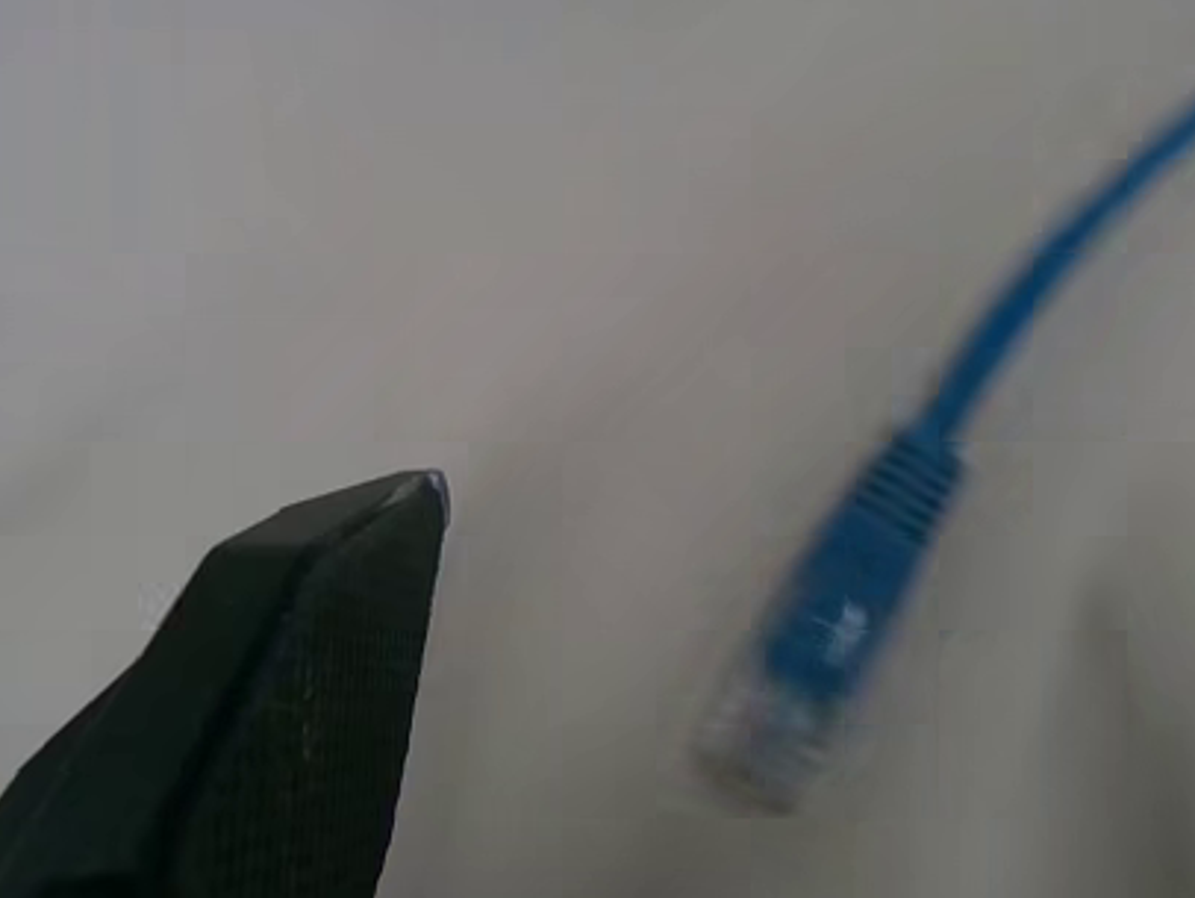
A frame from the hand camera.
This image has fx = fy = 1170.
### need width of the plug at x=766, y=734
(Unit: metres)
0.012

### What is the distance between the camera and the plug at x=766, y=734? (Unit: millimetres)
121

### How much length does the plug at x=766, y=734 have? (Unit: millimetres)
46

